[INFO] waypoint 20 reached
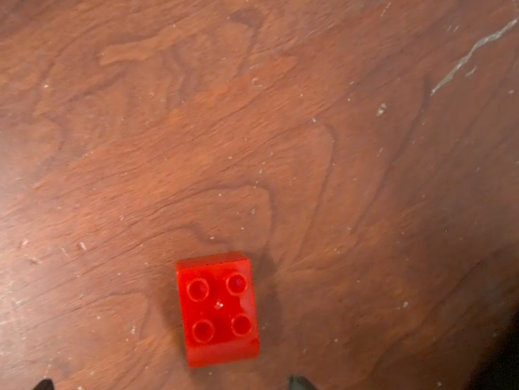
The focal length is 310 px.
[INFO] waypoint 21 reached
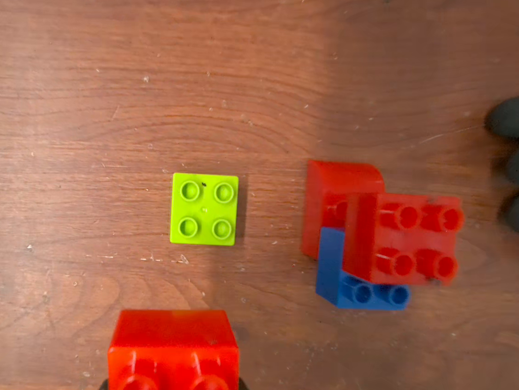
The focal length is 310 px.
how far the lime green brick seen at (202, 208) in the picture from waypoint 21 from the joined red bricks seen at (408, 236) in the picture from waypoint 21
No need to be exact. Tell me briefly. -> Straight line: 3 inches.
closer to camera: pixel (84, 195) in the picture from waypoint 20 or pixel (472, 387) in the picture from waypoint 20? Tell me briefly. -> Pixel (84, 195) in the picture from waypoint 20 is nearer.
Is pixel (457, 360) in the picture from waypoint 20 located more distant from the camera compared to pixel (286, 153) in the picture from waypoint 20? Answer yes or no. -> yes
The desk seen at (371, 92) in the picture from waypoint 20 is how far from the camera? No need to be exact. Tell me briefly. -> It's 7 inches away.
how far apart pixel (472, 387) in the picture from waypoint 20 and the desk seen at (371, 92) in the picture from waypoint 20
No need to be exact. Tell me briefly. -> About 6 inches apart.
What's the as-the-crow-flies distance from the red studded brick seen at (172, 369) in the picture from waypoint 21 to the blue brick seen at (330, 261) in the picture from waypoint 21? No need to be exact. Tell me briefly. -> I get 4 inches.
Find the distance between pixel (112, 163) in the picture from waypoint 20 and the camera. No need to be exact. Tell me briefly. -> The camera is 5 inches from pixel (112, 163) in the picture from waypoint 20.
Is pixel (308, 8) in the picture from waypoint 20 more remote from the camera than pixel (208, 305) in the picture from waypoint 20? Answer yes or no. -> yes
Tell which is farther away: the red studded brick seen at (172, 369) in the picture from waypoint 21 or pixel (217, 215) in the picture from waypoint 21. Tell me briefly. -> That would be pixel (217, 215) in the picture from waypoint 21.
